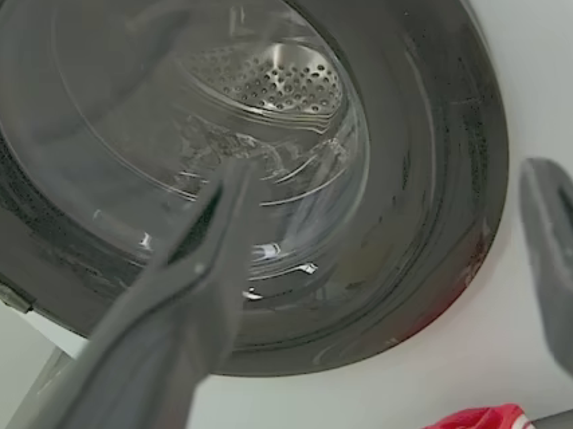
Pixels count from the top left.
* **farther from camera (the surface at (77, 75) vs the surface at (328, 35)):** The surface at (77, 75).
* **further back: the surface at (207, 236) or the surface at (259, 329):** The surface at (259, 329).
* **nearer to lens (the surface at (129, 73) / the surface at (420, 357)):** The surface at (129, 73).
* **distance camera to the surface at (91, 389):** 8cm.
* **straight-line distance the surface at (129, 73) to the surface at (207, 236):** 48cm.
